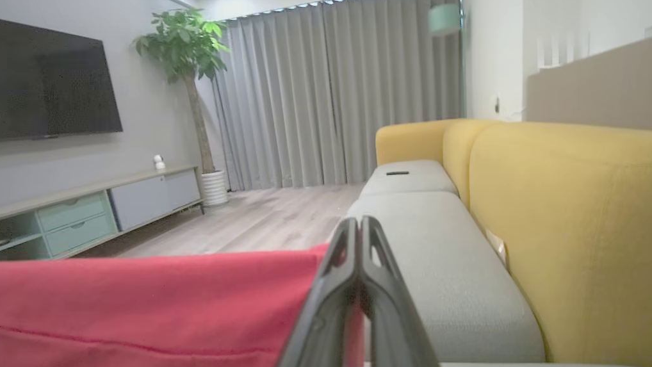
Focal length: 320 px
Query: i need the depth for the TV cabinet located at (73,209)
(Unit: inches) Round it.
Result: 81 in
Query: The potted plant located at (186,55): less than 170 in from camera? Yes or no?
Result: yes
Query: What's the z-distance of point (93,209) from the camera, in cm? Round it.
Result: 218 cm
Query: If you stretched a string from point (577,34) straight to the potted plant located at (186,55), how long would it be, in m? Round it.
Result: 3.16 m
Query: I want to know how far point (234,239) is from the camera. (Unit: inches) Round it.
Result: 93 in
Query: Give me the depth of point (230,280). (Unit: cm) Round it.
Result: 11 cm
